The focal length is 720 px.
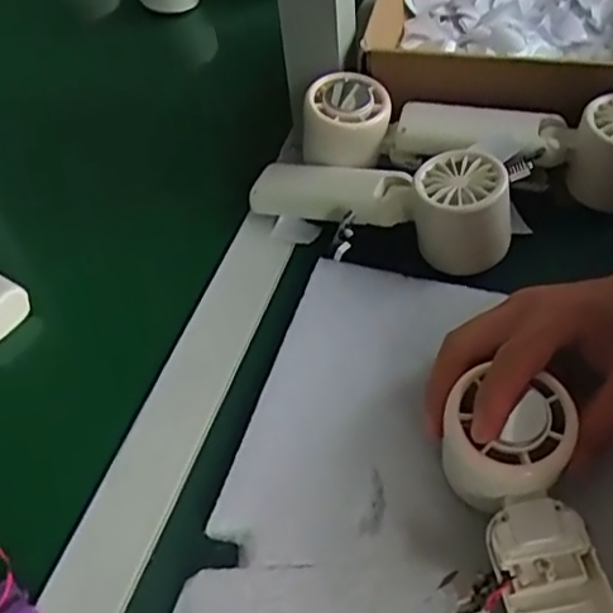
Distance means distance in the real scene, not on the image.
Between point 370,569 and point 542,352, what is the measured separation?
12.5cm

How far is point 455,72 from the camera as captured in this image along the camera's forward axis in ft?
1.51

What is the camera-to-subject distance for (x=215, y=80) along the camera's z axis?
72.6 cm

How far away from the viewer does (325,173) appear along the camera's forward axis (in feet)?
1.53

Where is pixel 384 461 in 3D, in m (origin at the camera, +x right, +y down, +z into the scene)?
(0.039, 0.078, 0.364)

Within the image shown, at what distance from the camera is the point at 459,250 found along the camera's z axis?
1.363ft

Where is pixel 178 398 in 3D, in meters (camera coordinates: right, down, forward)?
(-0.069, 0.050, 0.395)

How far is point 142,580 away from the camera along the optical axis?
344 mm

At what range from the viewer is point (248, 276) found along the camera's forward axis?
0.46 meters

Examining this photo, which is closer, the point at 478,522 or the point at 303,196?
the point at 478,522

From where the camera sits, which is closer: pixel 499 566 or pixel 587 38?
pixel 499 566

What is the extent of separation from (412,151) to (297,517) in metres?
0.25

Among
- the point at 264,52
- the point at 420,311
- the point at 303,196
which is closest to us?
the point at 420,311

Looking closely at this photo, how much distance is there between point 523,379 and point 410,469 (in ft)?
0.27

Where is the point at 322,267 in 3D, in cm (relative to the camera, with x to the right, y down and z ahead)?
(1.0, -2.4, 43.5)

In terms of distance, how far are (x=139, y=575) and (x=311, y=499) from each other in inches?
3.44

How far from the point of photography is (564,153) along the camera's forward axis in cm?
44.4

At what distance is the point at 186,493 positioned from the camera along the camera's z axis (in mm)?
364

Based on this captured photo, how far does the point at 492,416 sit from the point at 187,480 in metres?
0.16

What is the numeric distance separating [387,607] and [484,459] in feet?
0.26

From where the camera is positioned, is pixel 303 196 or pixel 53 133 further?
pixel 53 133

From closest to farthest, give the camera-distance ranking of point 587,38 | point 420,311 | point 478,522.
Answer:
point 478,522 → point 420,311 → point 587,38

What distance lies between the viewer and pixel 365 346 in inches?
15.90
